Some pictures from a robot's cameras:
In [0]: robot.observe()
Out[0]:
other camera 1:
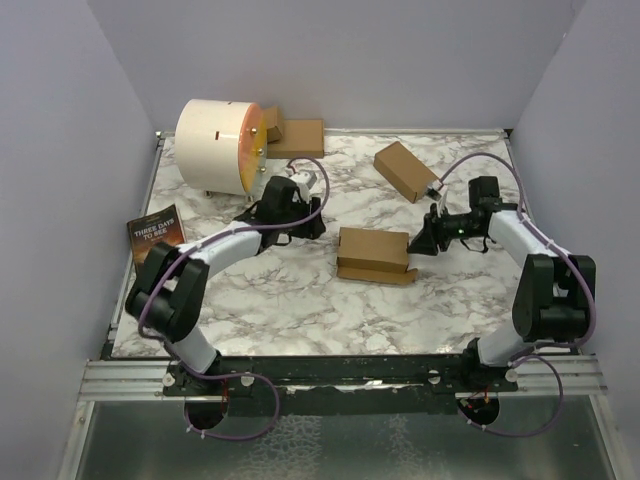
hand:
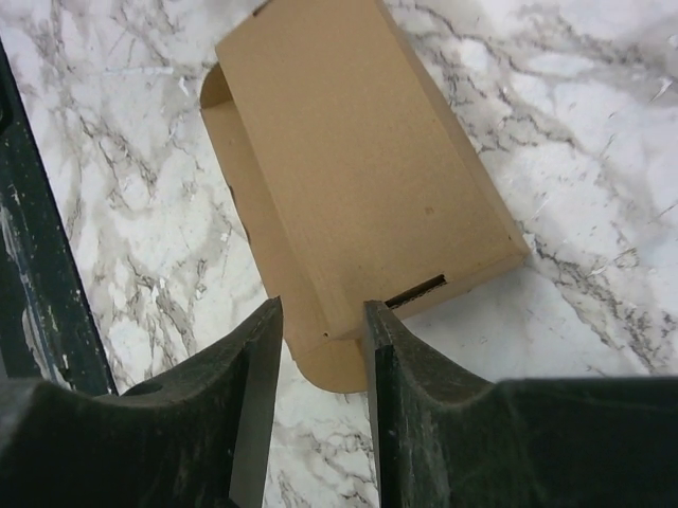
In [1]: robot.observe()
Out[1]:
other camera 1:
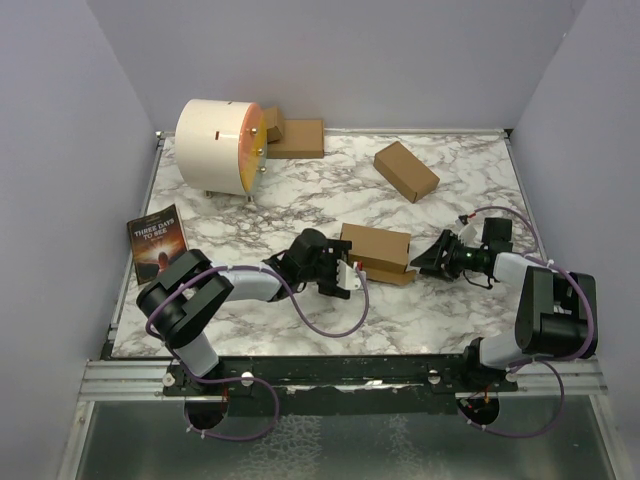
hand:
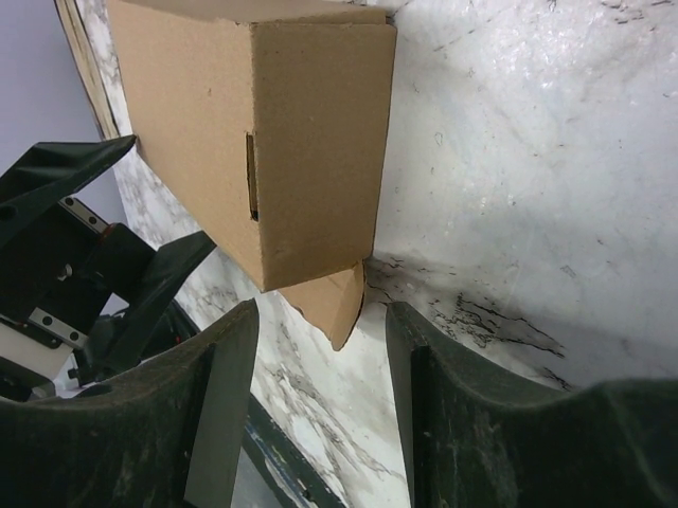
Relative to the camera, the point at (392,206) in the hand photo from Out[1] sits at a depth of 16.5 cm.
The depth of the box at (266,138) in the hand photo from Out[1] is 12.8 cm.
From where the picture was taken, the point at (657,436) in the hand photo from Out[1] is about 3.1 cm away.
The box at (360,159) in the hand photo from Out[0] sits 19.1 cm from the camera.
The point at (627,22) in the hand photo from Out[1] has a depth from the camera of 8.7 cm.
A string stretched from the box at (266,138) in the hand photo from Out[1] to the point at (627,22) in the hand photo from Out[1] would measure 9.4 cm.
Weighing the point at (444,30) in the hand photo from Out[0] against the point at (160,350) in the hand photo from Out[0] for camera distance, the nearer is the point at (444,30) in the hand photo from Out[0].
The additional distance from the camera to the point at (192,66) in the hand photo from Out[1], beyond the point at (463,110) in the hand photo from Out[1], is 2.3 cm.
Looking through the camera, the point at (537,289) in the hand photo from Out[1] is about 12.3 cm away.
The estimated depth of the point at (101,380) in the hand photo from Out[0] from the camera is 34.0 cm.
